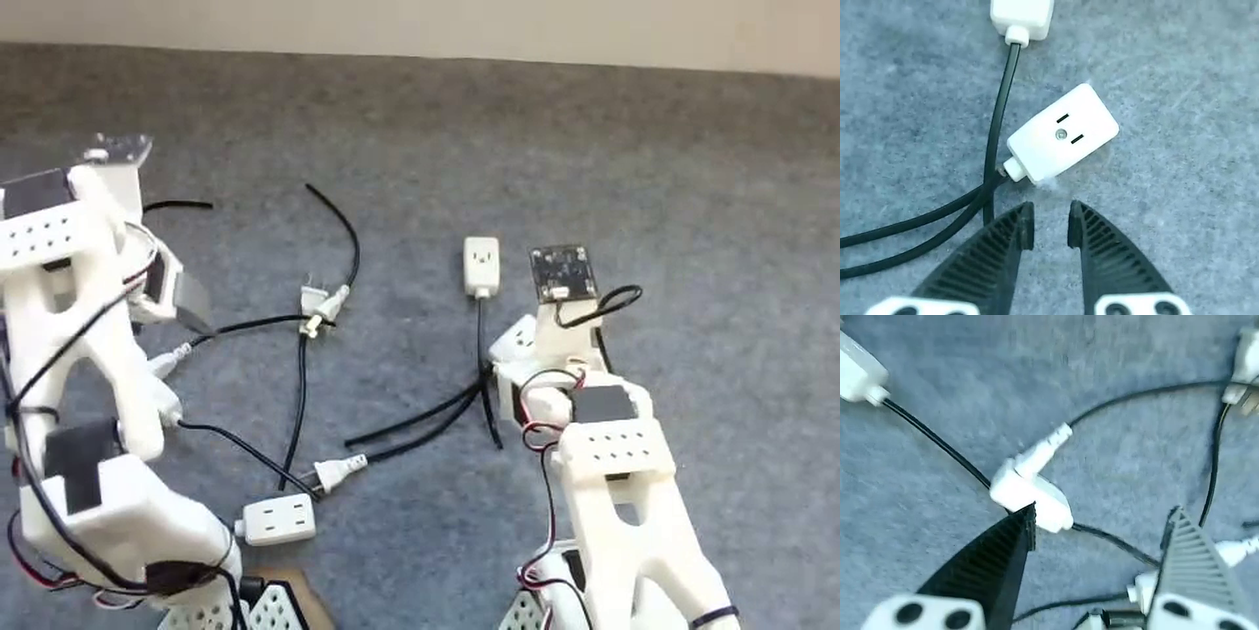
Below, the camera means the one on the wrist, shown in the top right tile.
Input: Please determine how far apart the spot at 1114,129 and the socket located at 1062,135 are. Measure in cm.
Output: 2.4 cm.
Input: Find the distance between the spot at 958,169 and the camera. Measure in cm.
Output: 15.5 cm.
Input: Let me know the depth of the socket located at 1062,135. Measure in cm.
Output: 13.7 cm.
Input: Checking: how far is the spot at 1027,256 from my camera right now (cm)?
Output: 15.3 cm.
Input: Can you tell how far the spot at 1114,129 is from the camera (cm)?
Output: 13.6 cm.
